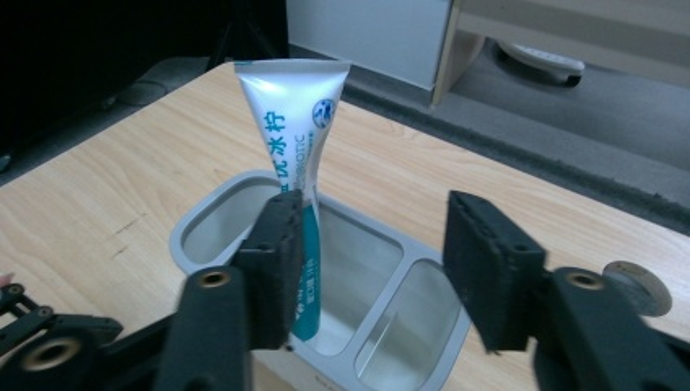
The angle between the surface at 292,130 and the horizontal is 61 deg.
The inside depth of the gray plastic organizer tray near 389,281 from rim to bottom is 11.4 centimetres.
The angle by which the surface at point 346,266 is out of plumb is 6 deg.
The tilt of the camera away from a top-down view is 42 deg.
